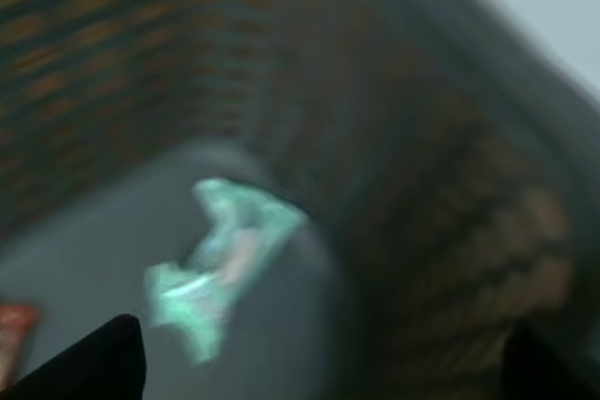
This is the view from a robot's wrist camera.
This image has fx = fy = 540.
the basket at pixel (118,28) in-plane fingertip correction:
Left 4.7 inches and up 0.1 inches
forward TCP travel left to the basket:
9.4 inches
